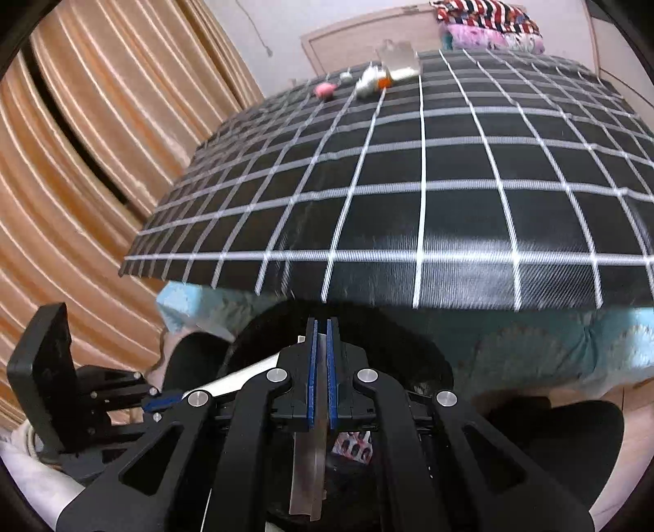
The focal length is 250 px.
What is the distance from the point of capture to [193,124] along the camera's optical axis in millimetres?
1299

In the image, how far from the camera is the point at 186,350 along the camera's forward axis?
0.38 meters

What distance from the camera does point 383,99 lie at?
0.785 feet

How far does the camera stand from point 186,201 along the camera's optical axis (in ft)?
1.01

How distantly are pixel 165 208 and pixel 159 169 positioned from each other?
3.834ft

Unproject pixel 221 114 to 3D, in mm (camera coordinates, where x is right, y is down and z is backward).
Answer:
(-763, -1115, -1478)

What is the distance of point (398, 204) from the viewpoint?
139 millimetres

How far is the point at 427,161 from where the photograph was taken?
0.15 metres

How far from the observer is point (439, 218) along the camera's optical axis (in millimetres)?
122

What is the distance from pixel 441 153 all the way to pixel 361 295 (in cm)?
11.5

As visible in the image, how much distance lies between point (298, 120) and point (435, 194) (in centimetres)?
25.2

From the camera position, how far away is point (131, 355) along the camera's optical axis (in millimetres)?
1030

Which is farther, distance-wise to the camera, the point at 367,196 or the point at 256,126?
the point at 256,126

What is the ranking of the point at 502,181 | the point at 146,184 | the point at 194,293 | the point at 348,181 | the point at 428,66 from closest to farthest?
the point at 502,181, the point at 348,181, the point at 428,66, the point at 194,293, the point at 146,184

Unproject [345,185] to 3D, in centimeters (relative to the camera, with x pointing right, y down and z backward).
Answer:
(1.3, -5.7, -16.9)

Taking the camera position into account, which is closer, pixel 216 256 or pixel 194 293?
pixel 216 256

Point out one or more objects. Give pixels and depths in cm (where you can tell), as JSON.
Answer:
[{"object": "bin", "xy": [368, 327], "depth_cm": 21.2}, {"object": "flat silvery strip", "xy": [312, 470]}]

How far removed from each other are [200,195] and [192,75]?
67.00 inches
